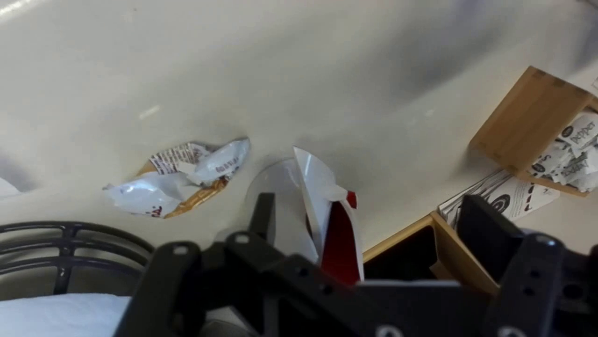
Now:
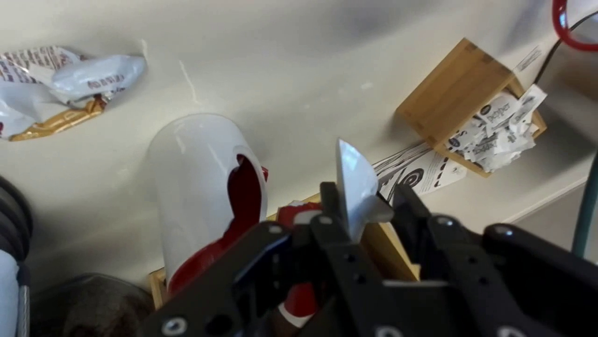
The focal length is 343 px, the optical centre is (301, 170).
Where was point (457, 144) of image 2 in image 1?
[541, 169]
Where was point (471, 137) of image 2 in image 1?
[556, 161]
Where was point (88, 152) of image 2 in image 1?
[208, 217]
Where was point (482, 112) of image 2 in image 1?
[564, 134]
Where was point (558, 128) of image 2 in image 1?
out of view
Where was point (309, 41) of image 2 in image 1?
[379, 99]
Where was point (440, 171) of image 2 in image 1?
[528, 194]
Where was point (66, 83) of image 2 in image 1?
[202, 172]
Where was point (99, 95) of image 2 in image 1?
[223, 176]
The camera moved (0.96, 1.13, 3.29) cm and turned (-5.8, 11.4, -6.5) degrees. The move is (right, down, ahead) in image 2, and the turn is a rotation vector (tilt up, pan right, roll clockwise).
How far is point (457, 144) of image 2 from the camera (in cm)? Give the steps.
In image 1: (541, 169)
Lens distortion: small
Corrected for the turn = (541, 169) rotated by (5.8, -11.4, 6.5) degrees = (452, 157)
Parallax in y = 157 − 144 = 13 px
Pixels from centre = 157 − 170 = -13 px
Depth = (focal length × move down − pixels from centre × move ahead) ÷ parallax = (343 × 1.13 − (-13) × 3.29) ÷ 13 = (387.59 − (-42.77)) ÷ 13 = 430.36 ÷ 13 = 33.1 cm
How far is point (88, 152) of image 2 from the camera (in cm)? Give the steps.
In image 1: (208, 217)
Lens distortion: small
Corrected for the turn = (208, 217) rotated by (5.8, -11.4, 6.5) degrees = (127, 169)
Parallax in x = 127 − 88 = 39 px
Pixels from centre = 127 − 301 = -174 px
Depth = (focal length × move right − pixels from centre × move ahead) ÷ parallax = (343 × 0.96 − (-174) × 3.29) ÷ 39 = (329.28 − (-572.46)) ÷ 39 = 901.74 ÷ 39 = 23.1 cm
